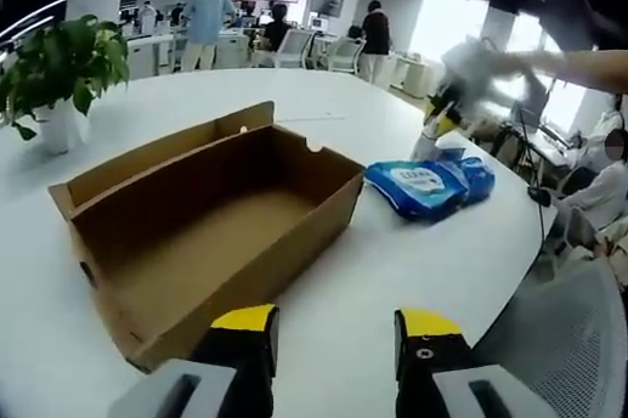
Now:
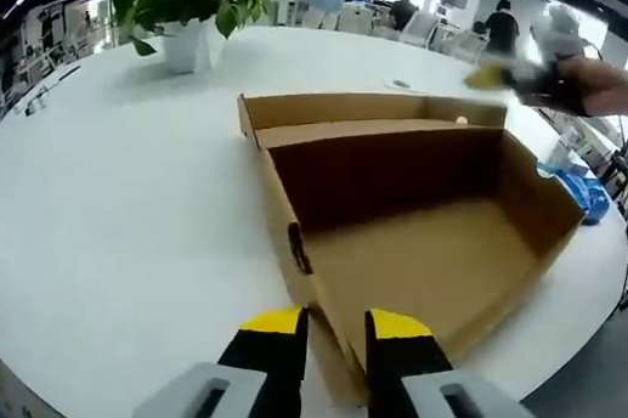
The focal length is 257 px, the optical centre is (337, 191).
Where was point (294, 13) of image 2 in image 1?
[173, 53]
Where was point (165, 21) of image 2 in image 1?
[37, 106]
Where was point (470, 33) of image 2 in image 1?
[346, 39]
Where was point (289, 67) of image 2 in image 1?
[147, 127]
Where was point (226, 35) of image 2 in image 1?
[84, 112]
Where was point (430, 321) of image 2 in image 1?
hidden
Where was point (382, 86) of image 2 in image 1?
hidden
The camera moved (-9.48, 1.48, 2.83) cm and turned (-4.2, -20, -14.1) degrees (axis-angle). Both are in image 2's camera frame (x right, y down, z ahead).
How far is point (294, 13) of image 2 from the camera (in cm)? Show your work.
Same point in image 1: (173, 53)
Lens distortion: too large to triangulate
Depth ≈ 240.6 cm
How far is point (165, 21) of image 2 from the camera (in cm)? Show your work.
Same point in image 1: (37, 106)
Lens distortion: too large to triangulate
Depth ≈ 31.8 cm
